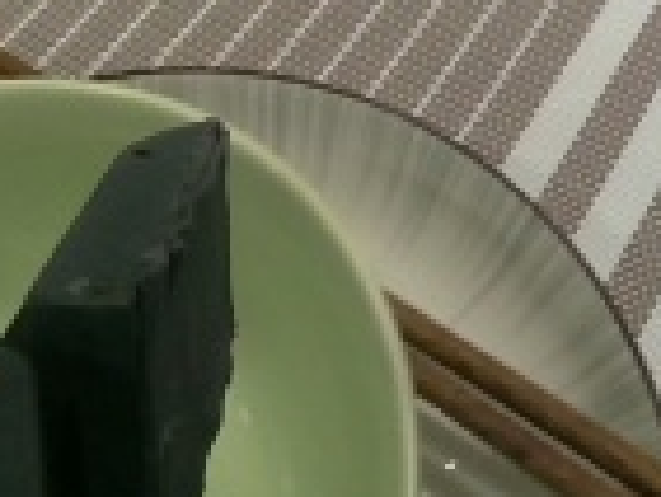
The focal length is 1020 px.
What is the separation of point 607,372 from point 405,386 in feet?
0.210

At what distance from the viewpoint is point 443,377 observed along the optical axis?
7.12 inches

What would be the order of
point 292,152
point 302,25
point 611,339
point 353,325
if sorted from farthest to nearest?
point 302,25
point 292,152
point 611,339
point 353,325

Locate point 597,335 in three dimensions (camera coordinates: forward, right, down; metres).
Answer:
(0.190, 0.050, 0.016)

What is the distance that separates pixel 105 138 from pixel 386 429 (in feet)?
0.219

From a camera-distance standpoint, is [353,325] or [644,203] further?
[644,203]

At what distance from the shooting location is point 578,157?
24.0 centimetres

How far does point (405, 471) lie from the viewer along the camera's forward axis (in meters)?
0.136

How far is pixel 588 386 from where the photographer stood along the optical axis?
192 millimetres

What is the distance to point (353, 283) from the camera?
0.489 ft

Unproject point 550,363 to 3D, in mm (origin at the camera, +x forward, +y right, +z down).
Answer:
(199, 43, 22)

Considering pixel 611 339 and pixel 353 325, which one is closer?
pixel 353 325

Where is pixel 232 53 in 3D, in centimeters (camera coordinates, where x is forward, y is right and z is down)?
(25.7, -2.5, -5.0)

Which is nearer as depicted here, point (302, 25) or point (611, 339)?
point (611, 339)

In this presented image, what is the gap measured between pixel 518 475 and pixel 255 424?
5.1 centimetres

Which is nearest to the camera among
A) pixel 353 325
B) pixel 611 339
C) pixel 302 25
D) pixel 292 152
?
pixel 353 325

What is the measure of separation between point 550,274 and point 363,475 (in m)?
0.064

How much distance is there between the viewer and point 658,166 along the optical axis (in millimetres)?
238

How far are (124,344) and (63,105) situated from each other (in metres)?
0.112

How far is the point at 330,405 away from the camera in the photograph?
16.7cm

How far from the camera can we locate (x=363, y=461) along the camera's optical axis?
155mm

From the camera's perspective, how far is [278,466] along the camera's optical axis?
0.632ft
